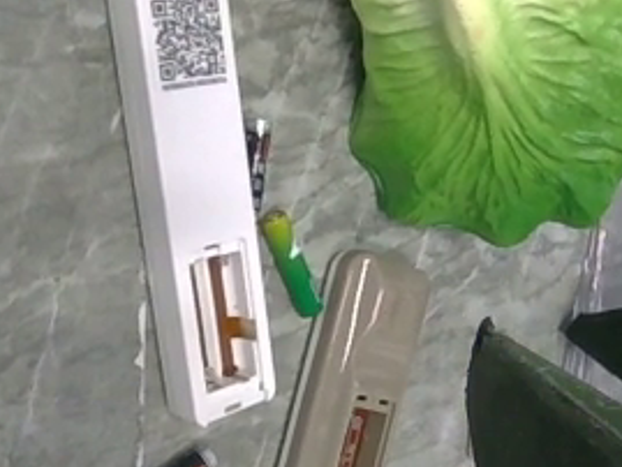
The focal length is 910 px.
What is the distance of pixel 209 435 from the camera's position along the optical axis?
1.091 ft

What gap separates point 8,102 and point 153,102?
0.044 metres

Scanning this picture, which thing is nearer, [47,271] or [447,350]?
[47,271]

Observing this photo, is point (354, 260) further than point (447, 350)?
No

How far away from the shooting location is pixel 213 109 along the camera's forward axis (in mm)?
295

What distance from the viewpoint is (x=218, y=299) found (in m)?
0.305

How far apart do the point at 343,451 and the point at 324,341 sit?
0.141 ft

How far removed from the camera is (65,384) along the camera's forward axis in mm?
292

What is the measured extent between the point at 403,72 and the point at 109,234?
0.391ft

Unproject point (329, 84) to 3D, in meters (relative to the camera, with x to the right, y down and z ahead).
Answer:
(0.007, -0.058, 0.355)

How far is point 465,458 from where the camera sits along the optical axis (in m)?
0.432

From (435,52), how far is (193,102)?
0.088 metres

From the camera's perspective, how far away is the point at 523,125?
1.068ft

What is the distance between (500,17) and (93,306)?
164mm

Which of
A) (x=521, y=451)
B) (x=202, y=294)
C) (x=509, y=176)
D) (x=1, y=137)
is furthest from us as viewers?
(x=509, y=176)

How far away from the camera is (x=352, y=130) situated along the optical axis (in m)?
0.362

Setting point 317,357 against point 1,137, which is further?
point 317,357

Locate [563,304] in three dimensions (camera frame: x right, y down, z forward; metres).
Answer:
(0.127, 0.036, 0.471)

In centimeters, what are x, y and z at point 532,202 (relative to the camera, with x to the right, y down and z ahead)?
(8.4, -1.2, 35.4)

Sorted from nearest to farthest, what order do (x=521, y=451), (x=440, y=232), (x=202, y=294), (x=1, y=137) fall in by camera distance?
(x=521, y=451), (x=1, y=137), (x=202, y=294), (x=440, y=232)

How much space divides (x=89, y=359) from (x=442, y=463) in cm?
19.4

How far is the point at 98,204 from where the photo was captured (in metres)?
0.294

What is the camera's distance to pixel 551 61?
1.029ft
